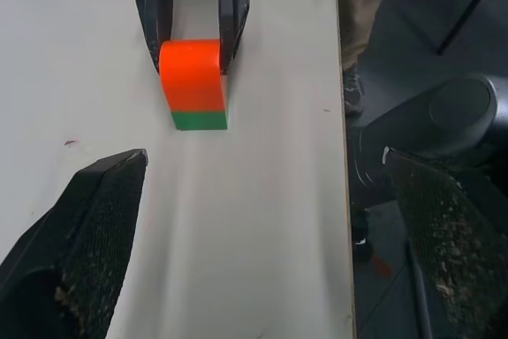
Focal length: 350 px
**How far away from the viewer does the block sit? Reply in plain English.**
It's roughly 176 mm from the lens.

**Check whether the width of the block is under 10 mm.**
nope

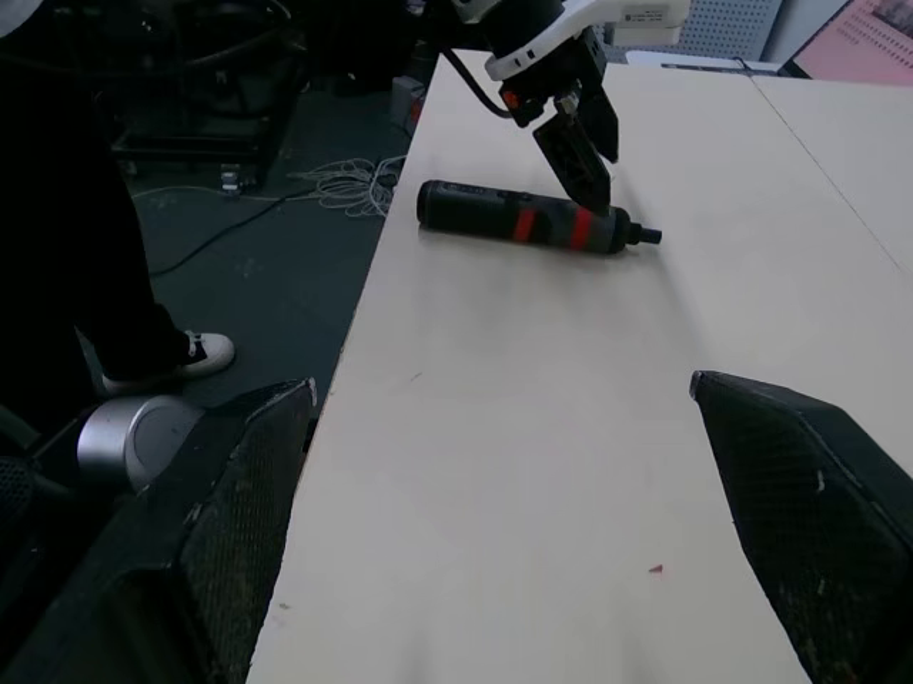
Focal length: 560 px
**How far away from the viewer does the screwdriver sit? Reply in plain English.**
It's roughly 394 mm from the lens.

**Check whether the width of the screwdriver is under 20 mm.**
nope

